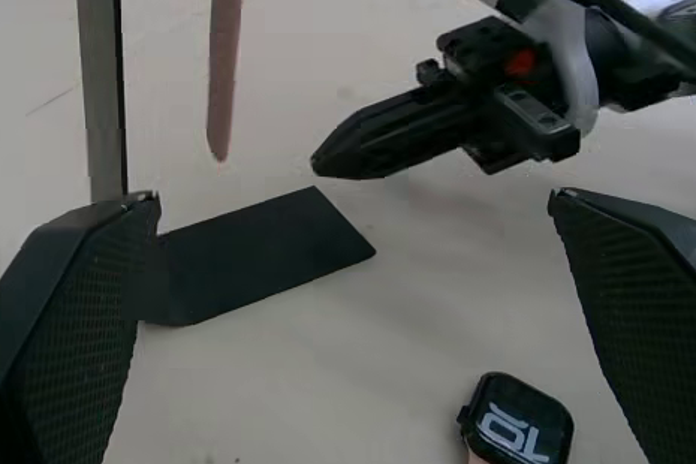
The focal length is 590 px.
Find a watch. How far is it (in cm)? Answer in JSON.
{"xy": [517, 430], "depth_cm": 20.3}
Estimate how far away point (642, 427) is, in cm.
7.5
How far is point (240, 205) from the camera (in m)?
0.298
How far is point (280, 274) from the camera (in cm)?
26.0
